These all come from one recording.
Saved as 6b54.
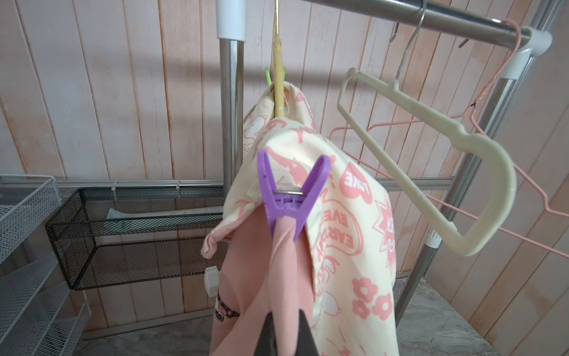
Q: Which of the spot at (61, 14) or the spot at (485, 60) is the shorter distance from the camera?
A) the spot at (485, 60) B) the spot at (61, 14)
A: B) the spot at (61, 14)
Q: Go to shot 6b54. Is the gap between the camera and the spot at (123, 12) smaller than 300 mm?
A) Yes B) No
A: B) No
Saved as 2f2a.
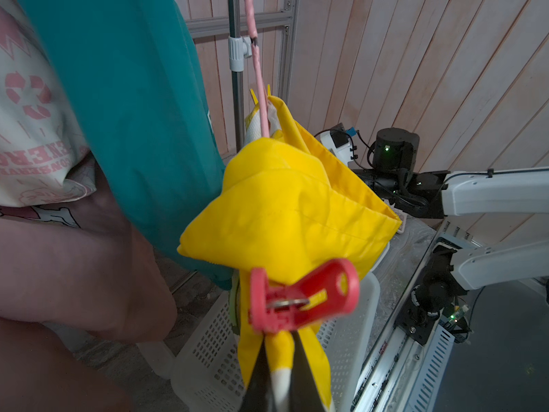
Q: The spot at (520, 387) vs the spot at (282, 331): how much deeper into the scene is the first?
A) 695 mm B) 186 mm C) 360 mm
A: C) 360 mm
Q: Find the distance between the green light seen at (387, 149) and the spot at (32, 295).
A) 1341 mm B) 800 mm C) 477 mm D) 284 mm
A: C) 477 mm
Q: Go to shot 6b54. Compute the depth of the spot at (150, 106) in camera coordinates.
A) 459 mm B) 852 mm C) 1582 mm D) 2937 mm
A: A) 459 mm
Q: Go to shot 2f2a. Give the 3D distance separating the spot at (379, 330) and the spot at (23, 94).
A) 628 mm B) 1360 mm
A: A) 628 mm
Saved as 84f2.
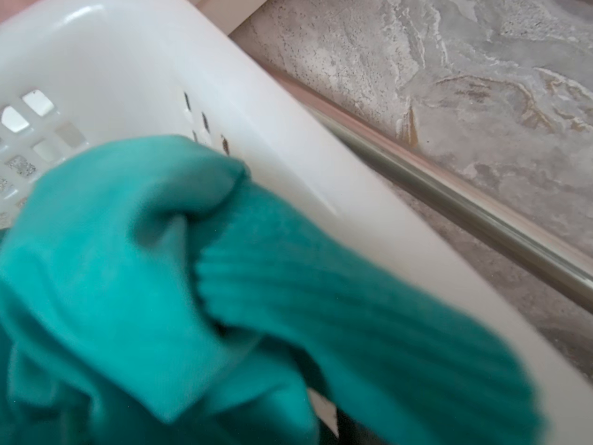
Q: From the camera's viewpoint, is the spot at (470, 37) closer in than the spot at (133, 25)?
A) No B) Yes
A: A) No
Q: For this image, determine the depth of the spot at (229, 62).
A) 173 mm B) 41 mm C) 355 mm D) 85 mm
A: D) 85 mm
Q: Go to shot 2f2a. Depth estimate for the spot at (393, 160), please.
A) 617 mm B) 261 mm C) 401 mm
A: C) 401 mm
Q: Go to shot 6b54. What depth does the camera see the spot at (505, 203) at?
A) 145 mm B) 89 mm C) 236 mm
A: A) 145 mm
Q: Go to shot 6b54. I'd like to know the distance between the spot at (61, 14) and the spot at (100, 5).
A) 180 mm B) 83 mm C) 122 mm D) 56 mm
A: D) 56 mm
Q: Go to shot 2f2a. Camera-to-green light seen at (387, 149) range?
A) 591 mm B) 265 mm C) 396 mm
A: C) 396 mm
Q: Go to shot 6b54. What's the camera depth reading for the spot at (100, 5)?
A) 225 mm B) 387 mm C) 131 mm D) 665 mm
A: B) 387 mm
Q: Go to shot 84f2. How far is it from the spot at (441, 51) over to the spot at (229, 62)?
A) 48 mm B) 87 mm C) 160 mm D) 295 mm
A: C) 160 mm
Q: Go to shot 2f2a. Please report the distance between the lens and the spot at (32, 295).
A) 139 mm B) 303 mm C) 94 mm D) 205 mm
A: D) 205 mm
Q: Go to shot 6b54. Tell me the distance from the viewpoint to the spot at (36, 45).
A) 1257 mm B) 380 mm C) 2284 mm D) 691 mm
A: B) 380 mm
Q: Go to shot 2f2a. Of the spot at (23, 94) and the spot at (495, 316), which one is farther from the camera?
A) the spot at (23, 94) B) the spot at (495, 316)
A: B) the spot at (495, 316)
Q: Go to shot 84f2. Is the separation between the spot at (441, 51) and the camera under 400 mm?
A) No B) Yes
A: B) Yes
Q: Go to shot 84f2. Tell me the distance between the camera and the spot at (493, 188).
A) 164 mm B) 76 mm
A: A) 164 mm
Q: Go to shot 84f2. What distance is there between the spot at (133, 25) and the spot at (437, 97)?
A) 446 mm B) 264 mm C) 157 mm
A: C) 157 mm
